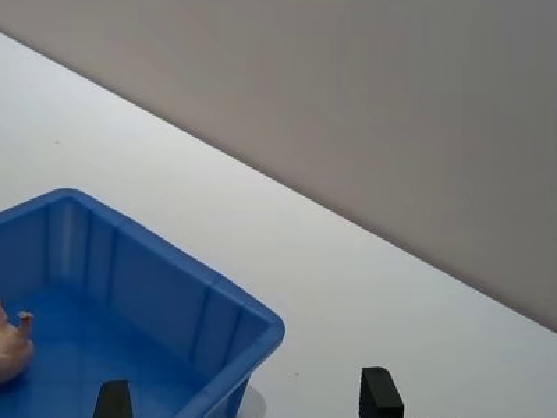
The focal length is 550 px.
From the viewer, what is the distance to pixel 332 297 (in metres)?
0.453

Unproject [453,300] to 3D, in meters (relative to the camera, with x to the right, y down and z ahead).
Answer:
(0.154, 0.082, 0.497)

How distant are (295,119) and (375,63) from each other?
99mm

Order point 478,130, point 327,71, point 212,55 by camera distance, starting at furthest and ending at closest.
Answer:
point 212,55, point 327,71, point 478,130

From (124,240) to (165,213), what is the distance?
0.499 feet

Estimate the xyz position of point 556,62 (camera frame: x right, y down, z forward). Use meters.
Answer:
(0.210, -0.111, 0.443)

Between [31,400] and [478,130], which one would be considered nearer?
[31,400]

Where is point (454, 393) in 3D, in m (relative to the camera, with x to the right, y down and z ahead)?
(0.127, 0.133, 0.398)

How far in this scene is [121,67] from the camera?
667 millimetres

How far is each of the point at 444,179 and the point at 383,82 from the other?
0.103 m

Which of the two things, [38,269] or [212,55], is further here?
[212,55]

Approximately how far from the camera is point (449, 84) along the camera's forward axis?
48.6 cm

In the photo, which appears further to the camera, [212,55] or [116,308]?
[212,55]

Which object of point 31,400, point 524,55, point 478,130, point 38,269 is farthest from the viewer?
point 478,130

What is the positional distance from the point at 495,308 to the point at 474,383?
11.1 centimetres

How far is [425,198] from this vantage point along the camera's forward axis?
0.530 meters

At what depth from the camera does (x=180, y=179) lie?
0.547 meters

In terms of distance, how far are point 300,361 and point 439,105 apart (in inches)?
10.19

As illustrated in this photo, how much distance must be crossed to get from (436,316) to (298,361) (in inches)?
5.88

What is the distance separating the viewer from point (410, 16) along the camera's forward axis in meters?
0.485

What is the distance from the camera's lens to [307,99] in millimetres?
557

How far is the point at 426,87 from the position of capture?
496mm

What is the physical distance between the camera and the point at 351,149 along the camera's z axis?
0.551 meters
